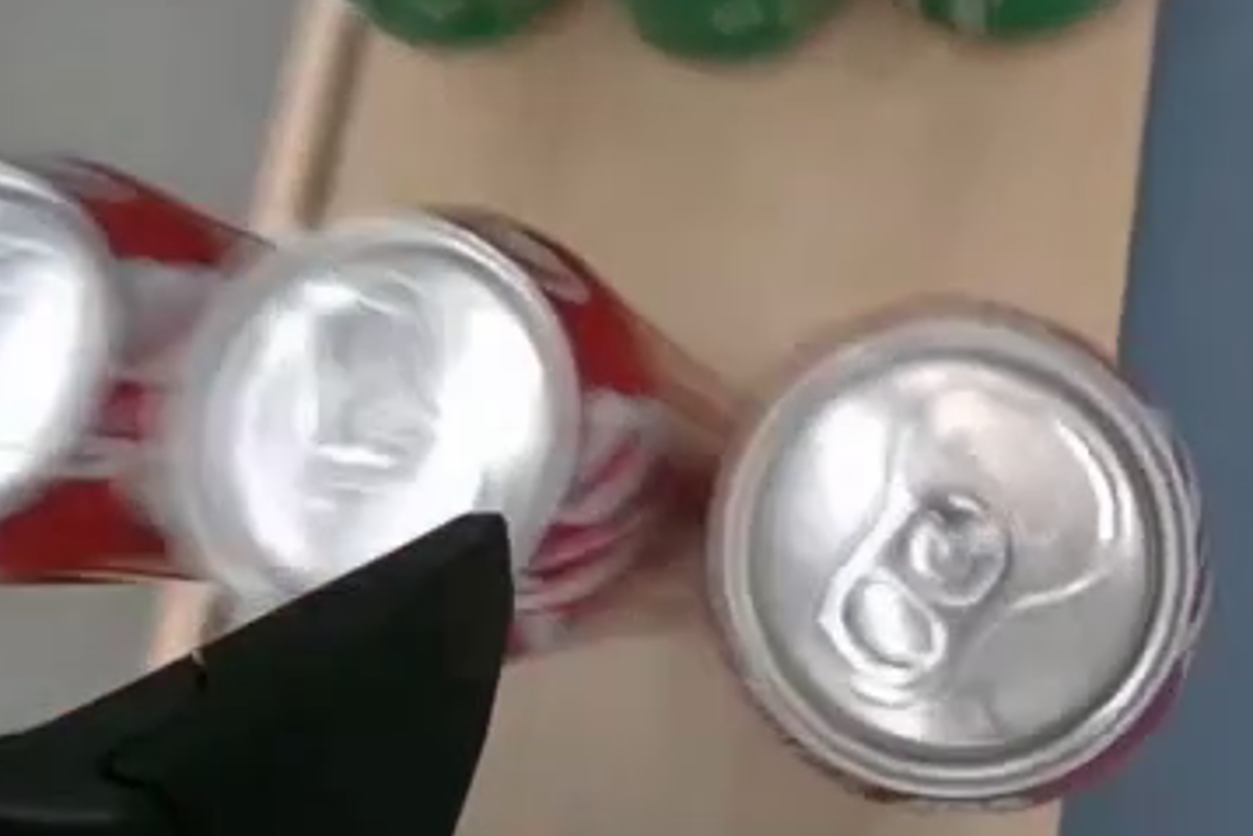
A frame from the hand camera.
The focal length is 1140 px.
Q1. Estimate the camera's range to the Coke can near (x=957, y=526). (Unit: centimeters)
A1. Approx. 12 centimeters.

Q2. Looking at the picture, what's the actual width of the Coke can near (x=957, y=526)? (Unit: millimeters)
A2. Approx. 52 millimeters.

